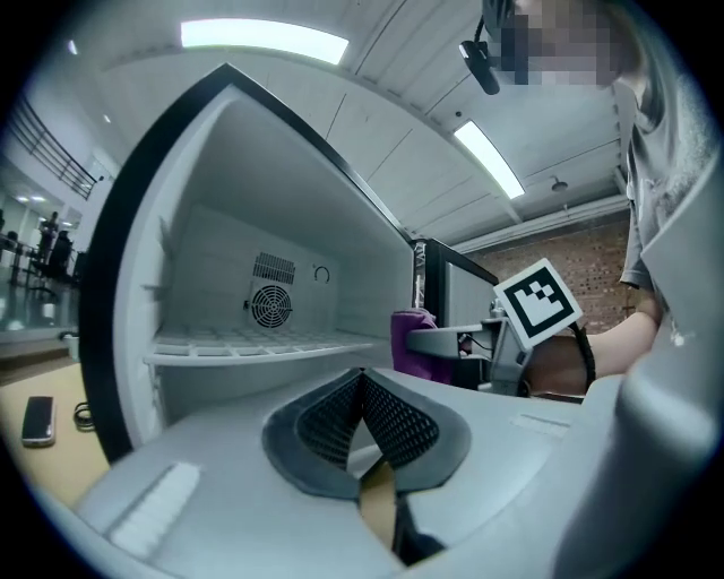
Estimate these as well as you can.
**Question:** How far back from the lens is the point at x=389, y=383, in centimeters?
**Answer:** approx. 8.4 centimeters

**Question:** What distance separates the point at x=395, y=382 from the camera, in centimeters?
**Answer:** approx. 8.5 centimeters

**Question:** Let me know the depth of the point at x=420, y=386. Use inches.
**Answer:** approx. 3.1 inches

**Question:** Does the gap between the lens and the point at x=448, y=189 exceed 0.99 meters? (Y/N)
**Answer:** Y

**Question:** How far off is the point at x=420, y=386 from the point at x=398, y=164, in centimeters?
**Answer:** approx. 236.5 centimeters

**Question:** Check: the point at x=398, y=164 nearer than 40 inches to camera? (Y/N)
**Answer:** N

